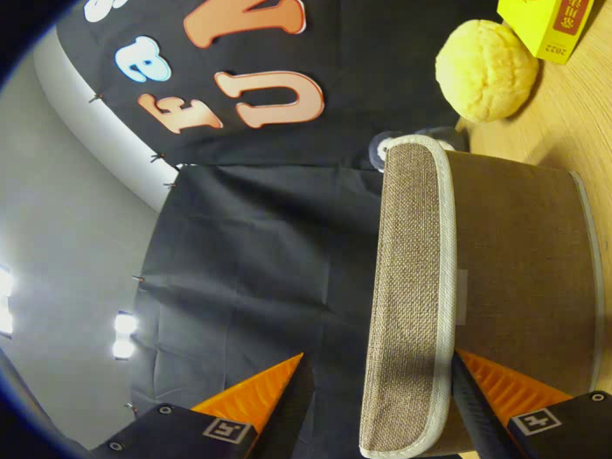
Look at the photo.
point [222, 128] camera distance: 100.6 centimetres
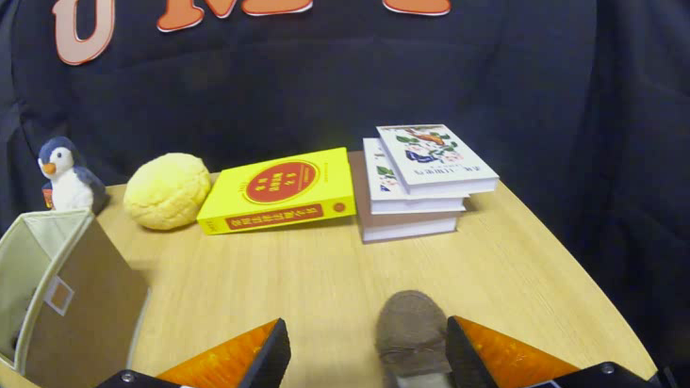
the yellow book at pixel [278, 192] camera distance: 49.2 centimetres
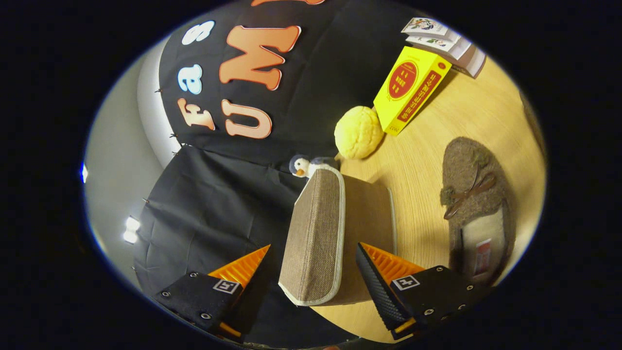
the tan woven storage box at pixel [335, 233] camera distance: 20.6 centimetres
